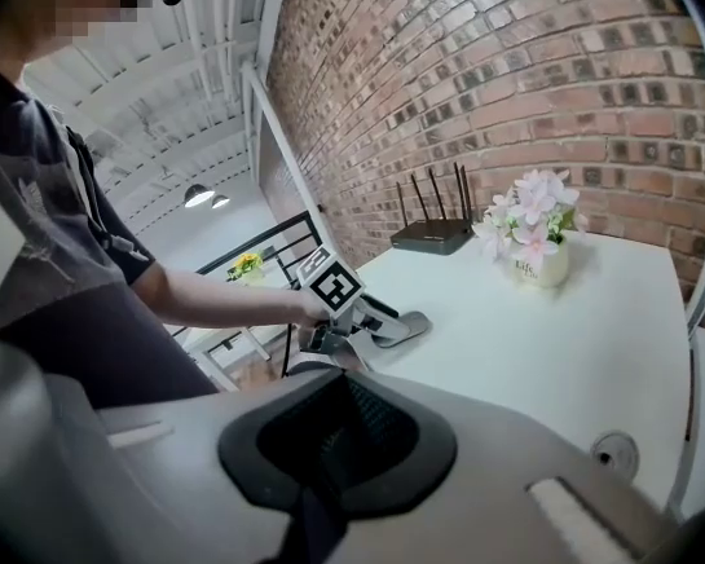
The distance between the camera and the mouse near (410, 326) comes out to 34 cm.
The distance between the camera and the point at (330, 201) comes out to 168 cm.
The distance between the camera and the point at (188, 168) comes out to 294 cm.
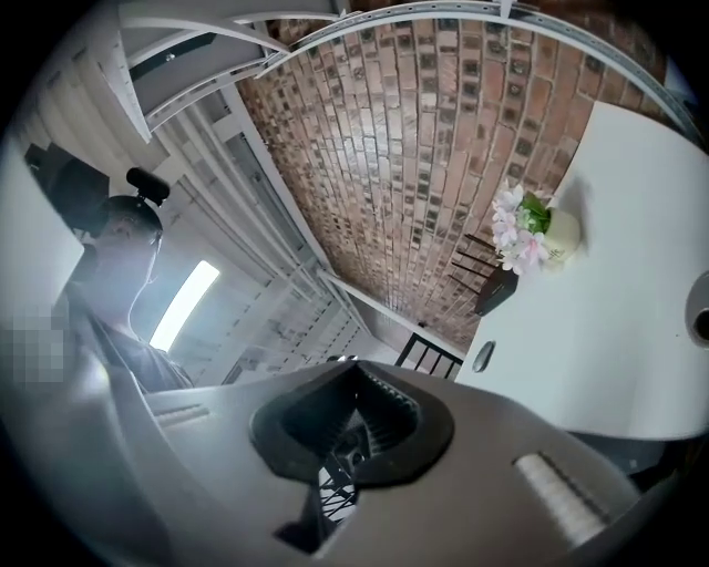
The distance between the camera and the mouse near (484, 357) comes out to 41 cm.
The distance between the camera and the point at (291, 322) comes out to 313 cm.
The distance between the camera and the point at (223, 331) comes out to 196 cm.
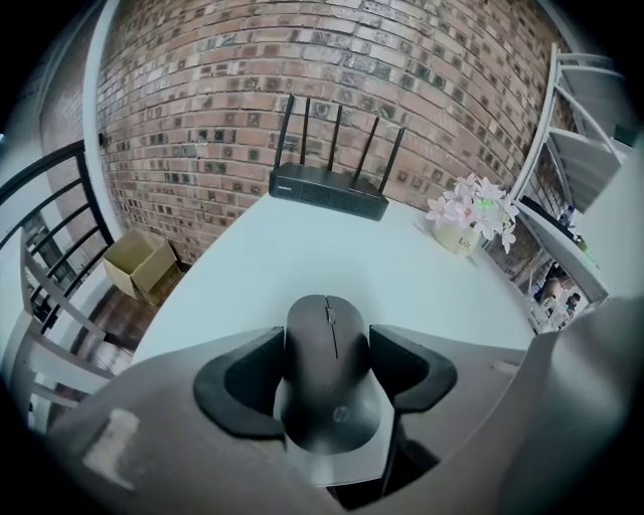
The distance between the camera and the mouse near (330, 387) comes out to 8 cm.
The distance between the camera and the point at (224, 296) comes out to 12 cm.
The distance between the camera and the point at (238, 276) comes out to 14 cm.
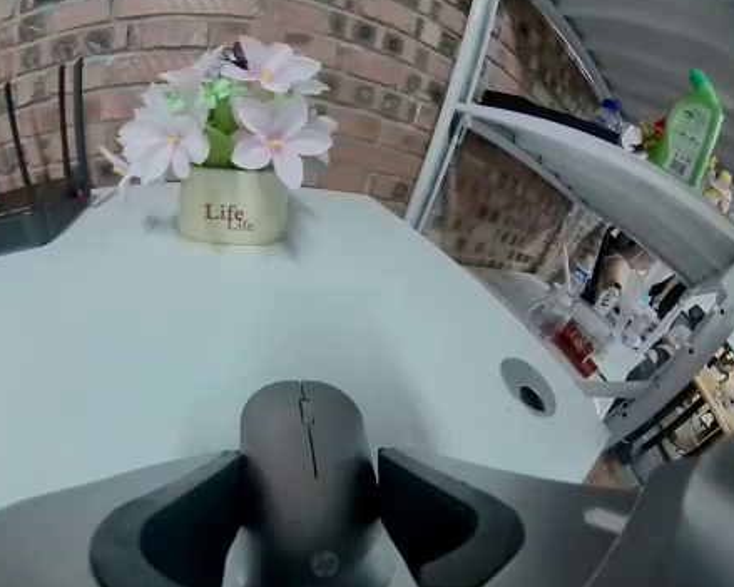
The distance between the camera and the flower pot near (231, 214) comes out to 23 cm.
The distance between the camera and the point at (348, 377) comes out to 16 cm.
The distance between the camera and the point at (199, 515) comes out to 5 cm.
